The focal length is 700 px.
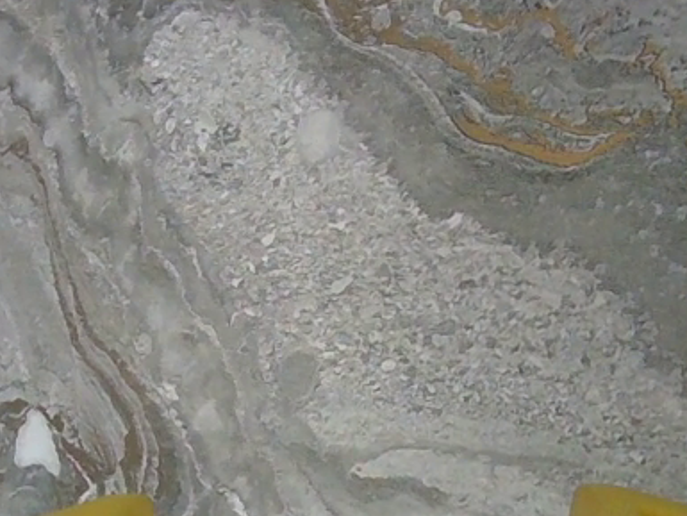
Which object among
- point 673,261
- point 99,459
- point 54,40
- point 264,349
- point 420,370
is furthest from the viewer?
point 54,40

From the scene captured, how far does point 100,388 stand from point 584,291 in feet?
0.432

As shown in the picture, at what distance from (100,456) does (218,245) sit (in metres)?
0.069

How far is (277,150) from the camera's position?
6.45 inches

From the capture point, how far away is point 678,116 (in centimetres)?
11.8

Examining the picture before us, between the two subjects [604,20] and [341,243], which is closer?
[604,20]

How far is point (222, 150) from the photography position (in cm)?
17.3

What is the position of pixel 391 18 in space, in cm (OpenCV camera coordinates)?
(1.0, -5.2, 15.0)

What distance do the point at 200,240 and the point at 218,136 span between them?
2.6 centimetres

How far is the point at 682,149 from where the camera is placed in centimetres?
11.8

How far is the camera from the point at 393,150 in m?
0.147

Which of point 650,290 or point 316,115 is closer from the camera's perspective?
point 650,290

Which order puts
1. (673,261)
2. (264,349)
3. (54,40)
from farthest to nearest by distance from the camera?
(54,40), (264,349), (673,261)

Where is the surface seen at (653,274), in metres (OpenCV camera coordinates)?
(0.053, 0.003, 0.119)

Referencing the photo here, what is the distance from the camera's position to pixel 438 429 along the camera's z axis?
0.453 ft

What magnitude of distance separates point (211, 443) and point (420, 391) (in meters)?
0.058

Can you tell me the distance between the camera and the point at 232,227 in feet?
0.557

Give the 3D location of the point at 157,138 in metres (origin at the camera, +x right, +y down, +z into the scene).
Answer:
(-0.049, -0.032, 0.186)

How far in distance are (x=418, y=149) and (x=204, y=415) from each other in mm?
83

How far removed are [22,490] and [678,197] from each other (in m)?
0.194

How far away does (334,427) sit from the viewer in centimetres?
15.1

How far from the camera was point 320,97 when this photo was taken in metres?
0.159
